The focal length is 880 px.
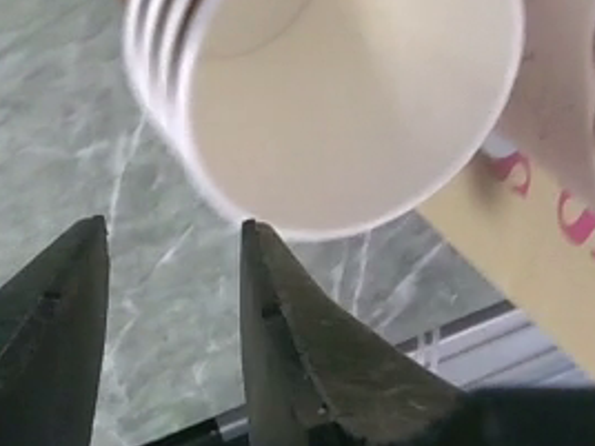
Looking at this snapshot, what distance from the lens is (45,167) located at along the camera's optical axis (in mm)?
329

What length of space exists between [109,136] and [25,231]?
52 mm

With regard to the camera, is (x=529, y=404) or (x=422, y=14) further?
(x=422, y=14)

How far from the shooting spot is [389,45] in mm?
242

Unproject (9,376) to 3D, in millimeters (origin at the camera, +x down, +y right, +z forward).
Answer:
(14, -27, 82)

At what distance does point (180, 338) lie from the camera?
1.344 feet

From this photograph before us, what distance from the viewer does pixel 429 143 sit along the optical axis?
0.23 metres

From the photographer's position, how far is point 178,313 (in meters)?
0.40

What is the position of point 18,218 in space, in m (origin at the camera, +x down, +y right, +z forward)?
(-0.002, -0.110, 0.337)

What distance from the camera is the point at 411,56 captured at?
0.774 ft

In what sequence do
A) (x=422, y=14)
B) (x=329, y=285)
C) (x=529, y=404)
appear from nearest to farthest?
(x=529, y=404) → (x=422, y=14) → (x=329, y=285)

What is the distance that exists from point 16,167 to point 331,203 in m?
0.15

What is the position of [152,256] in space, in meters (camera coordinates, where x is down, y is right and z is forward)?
(0.014, -0.063, 0.374)

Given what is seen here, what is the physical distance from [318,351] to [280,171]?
13.8 centimetres

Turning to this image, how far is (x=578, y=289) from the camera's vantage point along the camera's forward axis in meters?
0.26

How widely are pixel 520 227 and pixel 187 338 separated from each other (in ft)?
0.61

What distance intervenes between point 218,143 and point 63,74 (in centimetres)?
11.6

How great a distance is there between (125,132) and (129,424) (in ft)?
0.54

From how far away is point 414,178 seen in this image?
226 millimetres

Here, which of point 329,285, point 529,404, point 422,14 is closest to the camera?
point 529,404

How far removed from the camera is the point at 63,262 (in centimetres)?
11.9
